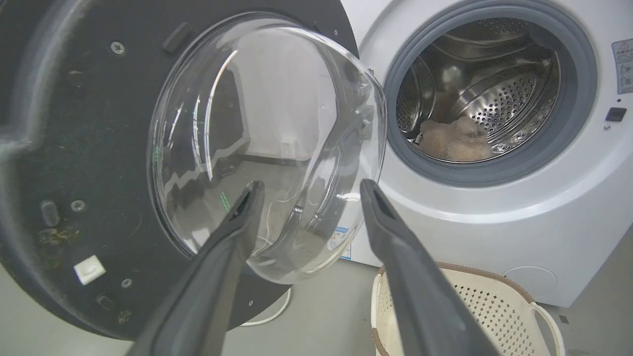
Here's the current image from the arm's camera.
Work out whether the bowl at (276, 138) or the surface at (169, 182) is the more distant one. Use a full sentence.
Ranking the bowl at (276, 138) and the surface at (169, 182) by depth, the farther comes out as the bowl at (276, 138).
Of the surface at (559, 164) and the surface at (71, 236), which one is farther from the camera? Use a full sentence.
Comparing the surface at (559, 164) and the surface at (71, 236), the more distant object is the surface at (559, 164).
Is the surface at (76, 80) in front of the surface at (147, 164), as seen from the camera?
yes
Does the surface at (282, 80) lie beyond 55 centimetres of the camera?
no
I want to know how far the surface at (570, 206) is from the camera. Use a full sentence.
The distance from the camera to the surface at (570, 206) is 42.5 centimetres.
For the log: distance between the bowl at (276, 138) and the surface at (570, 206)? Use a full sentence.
In the real scene, the bowl at (276, 138) and the surface at (570, 206) are separated by 55.4 centimetres, point to point.
